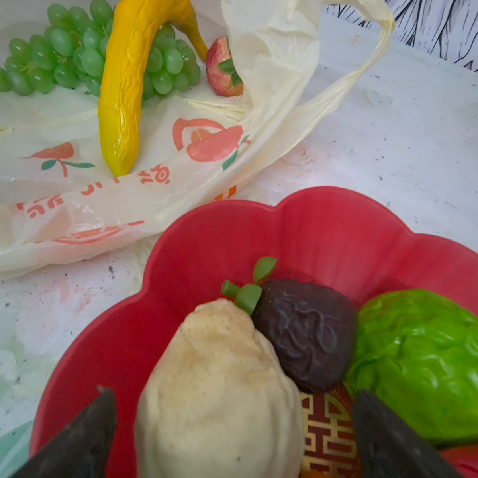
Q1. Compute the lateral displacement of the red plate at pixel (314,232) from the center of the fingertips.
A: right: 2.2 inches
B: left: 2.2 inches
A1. A

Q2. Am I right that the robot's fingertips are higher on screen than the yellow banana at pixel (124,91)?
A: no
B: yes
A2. A

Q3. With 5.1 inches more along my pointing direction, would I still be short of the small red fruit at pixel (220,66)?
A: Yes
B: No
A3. A

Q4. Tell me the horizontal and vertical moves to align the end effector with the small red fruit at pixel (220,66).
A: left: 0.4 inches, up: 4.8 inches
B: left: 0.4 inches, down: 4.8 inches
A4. A

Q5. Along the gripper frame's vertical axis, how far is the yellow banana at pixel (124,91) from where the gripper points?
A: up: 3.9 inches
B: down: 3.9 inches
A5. A

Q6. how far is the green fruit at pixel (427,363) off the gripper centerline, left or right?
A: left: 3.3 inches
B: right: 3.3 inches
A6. B

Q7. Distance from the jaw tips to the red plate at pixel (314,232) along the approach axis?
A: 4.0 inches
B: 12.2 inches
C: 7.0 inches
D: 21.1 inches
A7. A

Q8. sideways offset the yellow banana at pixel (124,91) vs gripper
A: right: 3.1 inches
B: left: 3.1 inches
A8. B

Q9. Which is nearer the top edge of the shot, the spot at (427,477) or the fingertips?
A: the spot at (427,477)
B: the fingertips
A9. B

